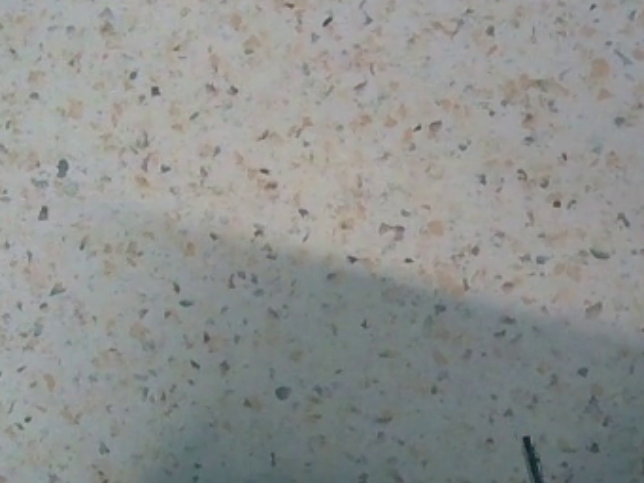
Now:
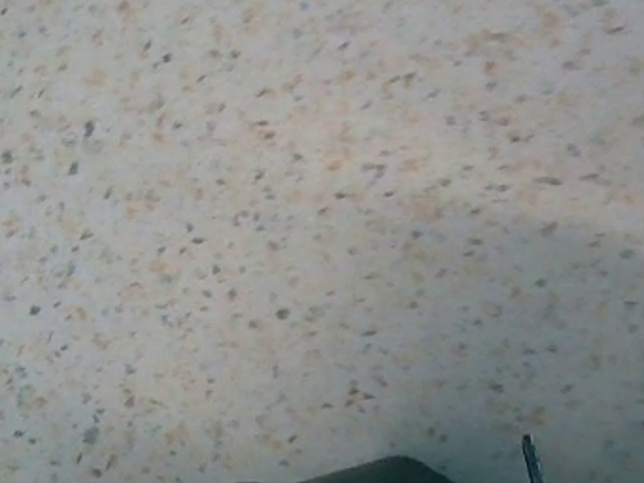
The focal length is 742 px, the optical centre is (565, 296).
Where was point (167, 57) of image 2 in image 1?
[155, 89]
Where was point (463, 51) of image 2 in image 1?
[498, 99]
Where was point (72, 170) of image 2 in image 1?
[43, 215]
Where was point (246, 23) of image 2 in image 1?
[247, 54]
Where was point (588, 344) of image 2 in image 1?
[636, 444]
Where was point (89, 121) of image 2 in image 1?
[63, 159]
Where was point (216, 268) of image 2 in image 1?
[206, 336]
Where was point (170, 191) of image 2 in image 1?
[156, 244]
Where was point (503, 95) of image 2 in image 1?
[543, 151]
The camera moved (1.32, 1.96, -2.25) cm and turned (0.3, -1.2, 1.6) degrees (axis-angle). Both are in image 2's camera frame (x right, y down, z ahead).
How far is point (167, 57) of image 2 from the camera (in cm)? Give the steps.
Match in image 1: (155, 89)
Lens distortion: small
With the camera's turn undone = (155, 89) rotated by (-0.3, 1.2, -1.6) degrees = (170, 107)
Parallax in y = 107 − 57 = 50 px
Pixels from centre = 107 − 296 = -189 px
Depth = (focal length × move down − pixels from centre × move ahead) ÷ parallax = (742 × 1.96 − (-189) × (-2.25)) ÷ 50 = (1454.32 − 425.25) ÷ 50 = 1029.07 ÷ 50 = 20.6 cm
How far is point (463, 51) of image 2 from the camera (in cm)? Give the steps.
Match in image 1: (498, 99)
Lens distortion: small
With the camera's turn undone = (498, 99) rotated by (-0.3, 1.2, -1.6) degrees = (508, 105)
Parallax in y = 105 − 51 = 54 px
Pixels from centre = 105 − 296 = -191 px
Depth = (focal length × move down − pixels from centre × move ahead) ÷ parallax = (742 × 1.96 − (-191) × (-2.25)) ÷ 54 = (1454.32 − 429.75) ÷ 54 = 1024.57 ÷ 54 = 19.0 cm
